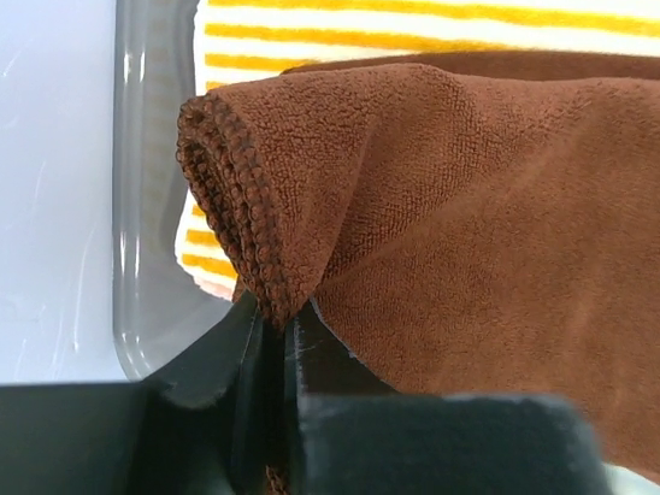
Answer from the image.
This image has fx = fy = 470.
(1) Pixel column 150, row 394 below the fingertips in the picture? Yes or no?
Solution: Yes.
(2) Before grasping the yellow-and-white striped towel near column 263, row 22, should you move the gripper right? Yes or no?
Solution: No.
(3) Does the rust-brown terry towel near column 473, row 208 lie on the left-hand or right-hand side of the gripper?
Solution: right
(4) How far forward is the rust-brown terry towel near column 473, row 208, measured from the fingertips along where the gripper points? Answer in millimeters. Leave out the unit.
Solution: 23
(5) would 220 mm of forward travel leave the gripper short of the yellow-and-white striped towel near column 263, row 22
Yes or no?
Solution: No.
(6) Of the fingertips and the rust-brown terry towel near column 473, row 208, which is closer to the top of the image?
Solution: The rust-brown terry towel near column 473, row 208.
